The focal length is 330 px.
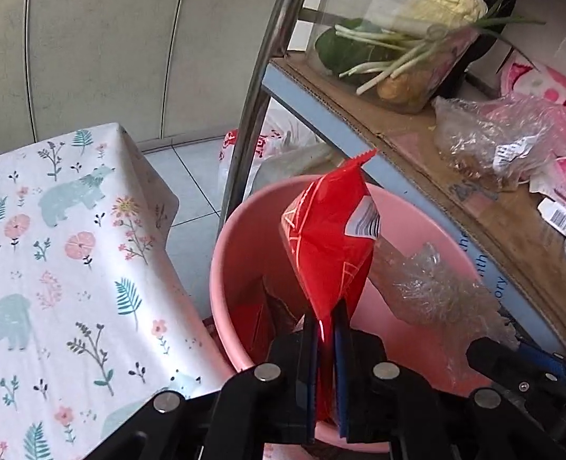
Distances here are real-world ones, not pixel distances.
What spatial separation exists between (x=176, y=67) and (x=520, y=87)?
0.836m

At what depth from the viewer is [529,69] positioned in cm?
39.3

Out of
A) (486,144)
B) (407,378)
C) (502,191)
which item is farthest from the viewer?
(502,191)

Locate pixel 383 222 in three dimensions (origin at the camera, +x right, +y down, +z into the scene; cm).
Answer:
(9.8, -0.8, 30.8)

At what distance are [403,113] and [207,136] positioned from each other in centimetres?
82.8

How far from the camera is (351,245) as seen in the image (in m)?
0.115

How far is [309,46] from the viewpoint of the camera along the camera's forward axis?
383 millimetres

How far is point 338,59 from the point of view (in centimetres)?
35.2

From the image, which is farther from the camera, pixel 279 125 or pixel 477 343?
pixel 279 125

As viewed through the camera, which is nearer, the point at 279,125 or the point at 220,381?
the point at 220,381

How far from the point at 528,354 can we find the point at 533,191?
0.281m

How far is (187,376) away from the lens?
148mm

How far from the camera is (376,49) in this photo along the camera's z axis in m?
0.328

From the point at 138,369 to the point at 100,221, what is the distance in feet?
0.337

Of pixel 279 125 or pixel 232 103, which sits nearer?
pixel 279 125

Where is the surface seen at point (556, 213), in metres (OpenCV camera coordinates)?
(0.329, -0.021, 0.291)

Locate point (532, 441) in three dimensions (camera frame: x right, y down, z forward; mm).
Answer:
(50, 46, 42)

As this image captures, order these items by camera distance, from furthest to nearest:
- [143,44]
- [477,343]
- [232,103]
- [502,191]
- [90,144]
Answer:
[232,103] > [143,44] > [502,191] > [90,144] > [477,343]

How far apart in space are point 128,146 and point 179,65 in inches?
26.58

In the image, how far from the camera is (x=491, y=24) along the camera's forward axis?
0.942ft

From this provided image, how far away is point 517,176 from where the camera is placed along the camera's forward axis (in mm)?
298

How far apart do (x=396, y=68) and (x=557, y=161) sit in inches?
11.12

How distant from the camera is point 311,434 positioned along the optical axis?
0.067m
